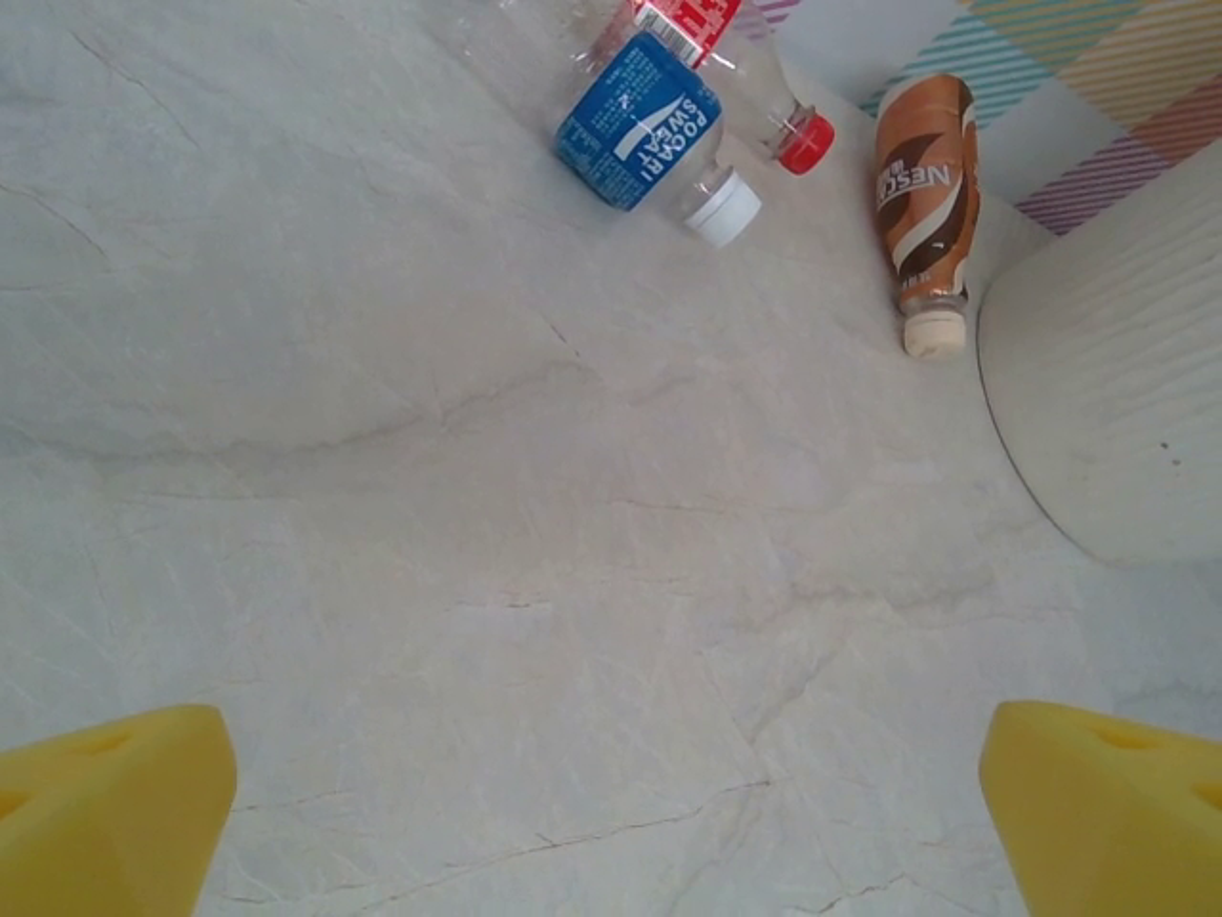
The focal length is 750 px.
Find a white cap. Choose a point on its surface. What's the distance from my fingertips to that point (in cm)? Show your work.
Where the fingertips would meet: pixel (606, 744), depth ≈ 9.3 cm
White cap: pixel (732, 209), depth ≈ 33.0 cm
Ahead = object depth - fingertip depth = 33.0 - 9.3 = 23.7 cm
Right of the fingertips ≈ 5.8 cm
Down from the fingertips ≈ -14.6 cm
Distance = √(ahead² + right² + down²) = √(23.7² + 5.8² + (-14.6)²) = 28.4 cm
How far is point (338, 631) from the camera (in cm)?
23.5
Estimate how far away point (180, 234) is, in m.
0.248
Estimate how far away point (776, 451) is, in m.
0.358
